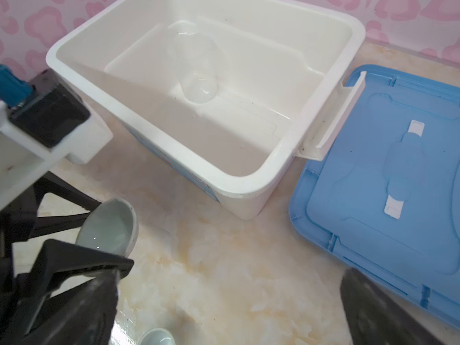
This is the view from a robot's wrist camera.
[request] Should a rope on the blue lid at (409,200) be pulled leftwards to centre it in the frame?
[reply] Yes
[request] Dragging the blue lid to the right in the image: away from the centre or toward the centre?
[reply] Away from the centre
